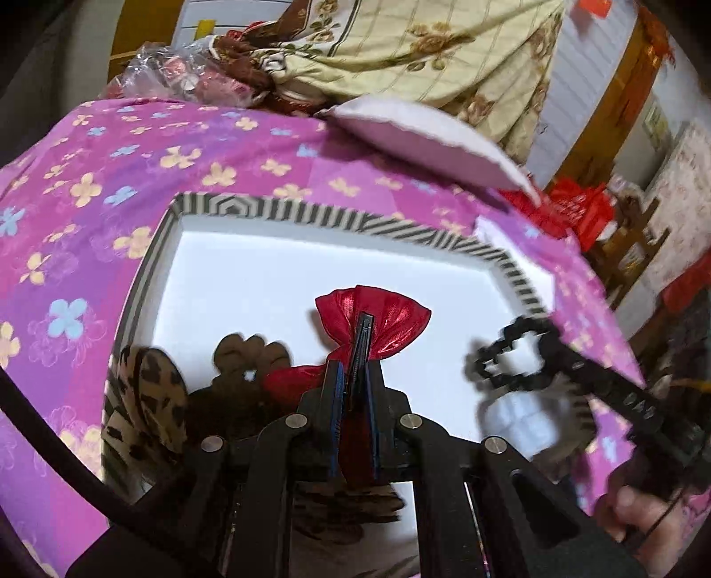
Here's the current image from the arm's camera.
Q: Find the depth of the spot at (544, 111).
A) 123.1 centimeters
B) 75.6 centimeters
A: B)
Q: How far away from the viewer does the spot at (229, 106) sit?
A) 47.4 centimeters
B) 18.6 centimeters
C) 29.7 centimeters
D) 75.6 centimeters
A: A)
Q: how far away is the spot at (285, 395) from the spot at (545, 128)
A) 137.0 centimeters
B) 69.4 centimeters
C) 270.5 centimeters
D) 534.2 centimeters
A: A)
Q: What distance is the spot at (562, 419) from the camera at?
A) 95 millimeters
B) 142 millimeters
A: B)
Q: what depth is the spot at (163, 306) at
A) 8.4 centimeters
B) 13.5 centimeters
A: B)
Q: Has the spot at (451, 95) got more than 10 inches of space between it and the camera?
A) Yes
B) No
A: A)
